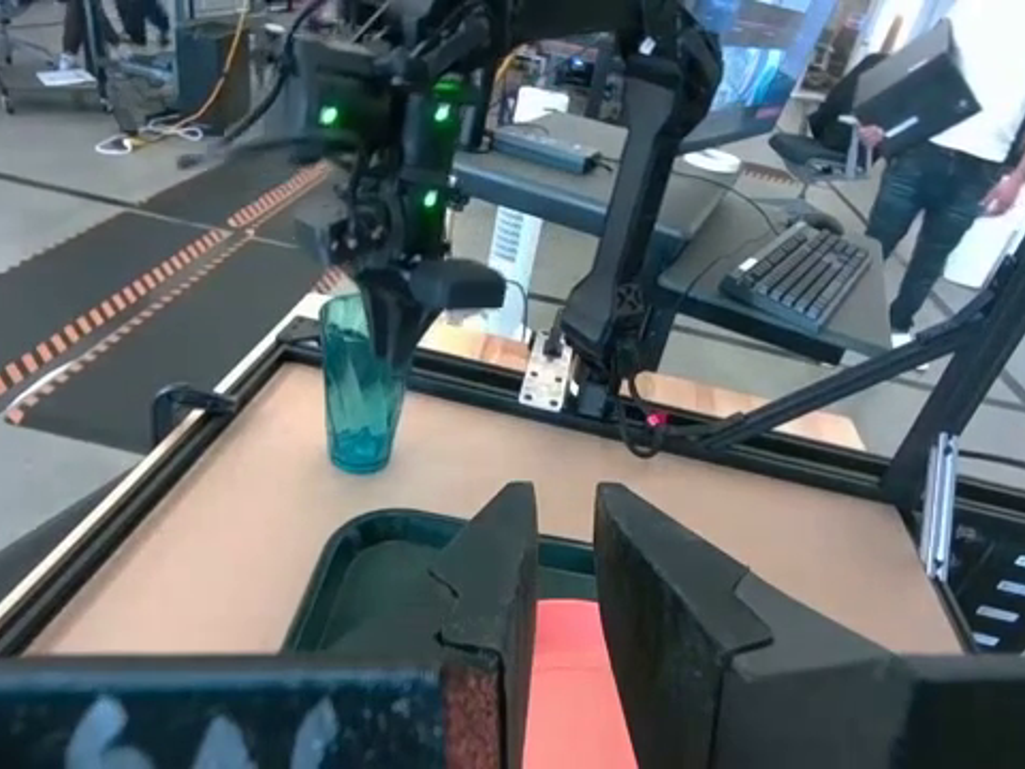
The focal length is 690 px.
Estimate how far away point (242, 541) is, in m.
0.635
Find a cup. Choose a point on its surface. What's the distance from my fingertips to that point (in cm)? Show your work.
Where the fingertips would meet: pixel (568, 513), depth ≈ 11.0 cm
Cup: pixel (361, 381), depth ≈ 65.7 cm
Forward = object depth - fingertip depth = 65.7 - 11.0 = 54.7 cm
Right of the fingertips ≈ -14.5 cm
Down from the fingertips ≈ -2.9 cm
Distance = sqrt(forward^2 + right^2 + down^2) = sqrt(54.7^2 + (-14.5)^2 + (-2.9)^2) = 56.7 cm
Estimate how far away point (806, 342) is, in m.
1.212
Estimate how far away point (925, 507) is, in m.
0.821
